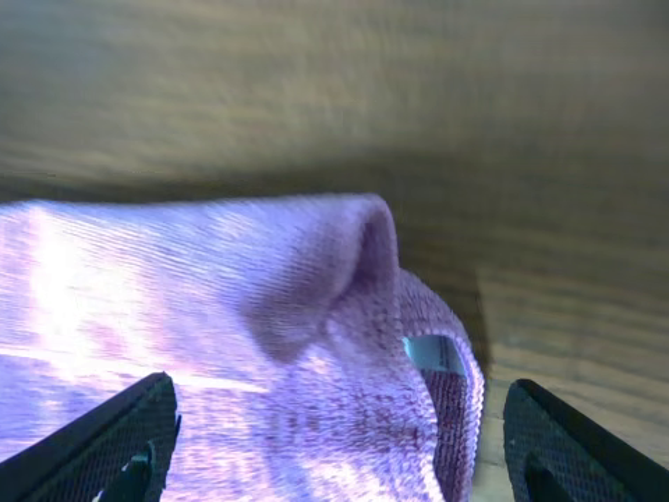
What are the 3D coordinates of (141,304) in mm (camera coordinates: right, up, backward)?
(-66, -18, -155)

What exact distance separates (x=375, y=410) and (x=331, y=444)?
0.017 metres

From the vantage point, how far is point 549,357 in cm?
13.9

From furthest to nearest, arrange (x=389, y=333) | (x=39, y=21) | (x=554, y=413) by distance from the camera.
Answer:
(x=39, y=21)
(x=389, y=333)
(x=554, y=413)

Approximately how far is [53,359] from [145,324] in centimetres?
4.5

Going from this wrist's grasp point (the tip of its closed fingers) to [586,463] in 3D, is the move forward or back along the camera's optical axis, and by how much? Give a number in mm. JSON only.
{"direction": "back", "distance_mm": 29}

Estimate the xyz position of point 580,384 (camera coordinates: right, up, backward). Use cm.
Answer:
(7.5, -4.1, -13.7)

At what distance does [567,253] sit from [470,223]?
3.1cm

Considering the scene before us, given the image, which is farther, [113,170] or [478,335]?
[113,170]

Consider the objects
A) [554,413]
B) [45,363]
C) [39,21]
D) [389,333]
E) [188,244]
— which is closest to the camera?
[554,413]

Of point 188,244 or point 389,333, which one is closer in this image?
point 389,333

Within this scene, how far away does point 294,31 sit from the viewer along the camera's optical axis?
165 millimetres

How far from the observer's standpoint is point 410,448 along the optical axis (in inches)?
4.89

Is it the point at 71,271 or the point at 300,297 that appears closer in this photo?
the point at 300,297

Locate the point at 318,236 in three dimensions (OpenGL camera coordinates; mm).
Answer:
(-5, 4, -136)

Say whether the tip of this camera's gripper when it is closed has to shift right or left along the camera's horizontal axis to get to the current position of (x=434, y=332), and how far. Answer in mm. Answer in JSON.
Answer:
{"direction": "right", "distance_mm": 28}

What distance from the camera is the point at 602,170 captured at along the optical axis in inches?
5.44

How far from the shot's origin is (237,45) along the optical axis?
171 mm

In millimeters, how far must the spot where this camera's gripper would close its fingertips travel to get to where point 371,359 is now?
36

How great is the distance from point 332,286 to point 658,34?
0.126m

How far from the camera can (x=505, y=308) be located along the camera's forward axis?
143mm

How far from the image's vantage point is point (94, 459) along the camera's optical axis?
0.065 meters

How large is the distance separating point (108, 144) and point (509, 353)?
0.170 meters

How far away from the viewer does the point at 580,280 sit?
13.8 centimetres

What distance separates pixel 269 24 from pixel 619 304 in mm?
153

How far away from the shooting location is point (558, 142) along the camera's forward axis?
0.142m

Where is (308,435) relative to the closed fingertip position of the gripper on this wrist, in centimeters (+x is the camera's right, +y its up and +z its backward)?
(-0.8, -2.1, -4.1)
